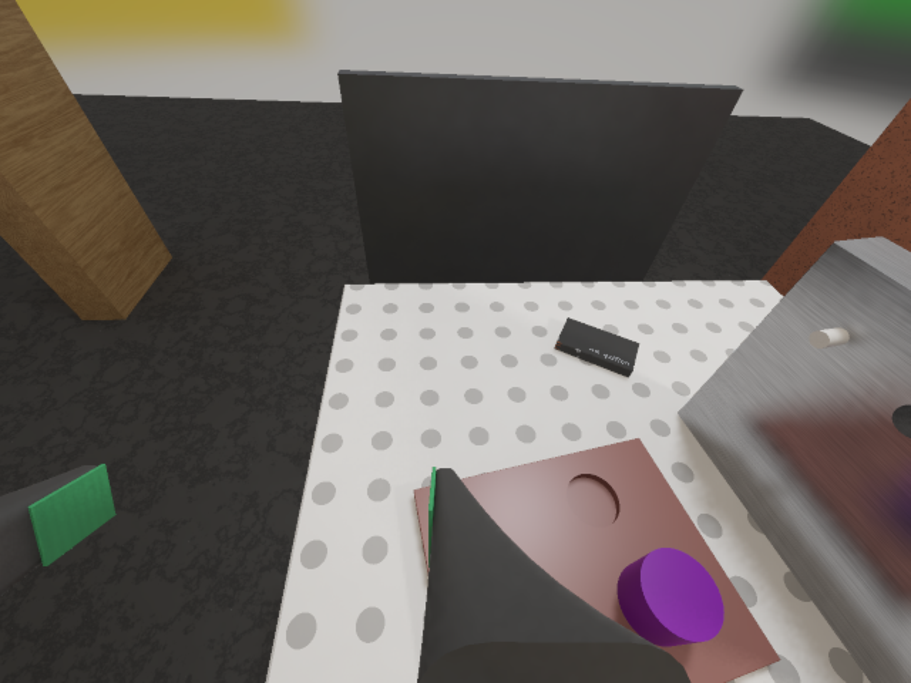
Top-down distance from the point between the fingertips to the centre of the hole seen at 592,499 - 16.1 centimetres
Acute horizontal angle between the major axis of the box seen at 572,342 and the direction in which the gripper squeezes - 28°
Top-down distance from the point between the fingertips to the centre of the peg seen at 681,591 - 17.2 centimetres
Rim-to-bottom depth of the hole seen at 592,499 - 0.7 centimetres
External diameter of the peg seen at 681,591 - 4.1 centimetres
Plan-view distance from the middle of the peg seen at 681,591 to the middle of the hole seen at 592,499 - 6.2 centimetres
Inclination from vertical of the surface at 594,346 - 89°
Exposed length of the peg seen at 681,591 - 3.3 centimetres
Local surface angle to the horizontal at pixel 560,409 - 0°
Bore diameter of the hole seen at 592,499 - 3.6 centimetres
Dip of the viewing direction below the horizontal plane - 47°
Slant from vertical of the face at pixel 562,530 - 90°
